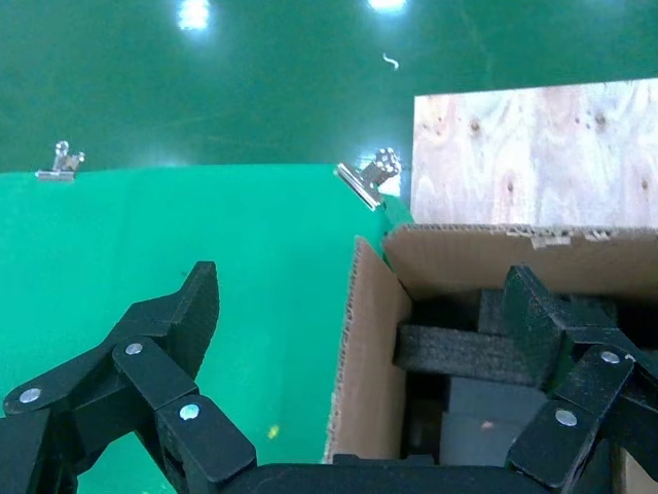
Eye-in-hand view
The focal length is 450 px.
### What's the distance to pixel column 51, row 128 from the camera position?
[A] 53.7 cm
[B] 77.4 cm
B

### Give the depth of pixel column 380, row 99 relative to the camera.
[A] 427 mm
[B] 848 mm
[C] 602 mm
C

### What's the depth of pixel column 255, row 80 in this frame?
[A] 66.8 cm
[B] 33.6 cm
A

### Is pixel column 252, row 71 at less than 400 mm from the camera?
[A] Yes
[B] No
B

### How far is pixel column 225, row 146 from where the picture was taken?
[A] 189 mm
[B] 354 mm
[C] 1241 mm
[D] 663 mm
D

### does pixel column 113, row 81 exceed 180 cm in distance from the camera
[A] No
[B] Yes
A

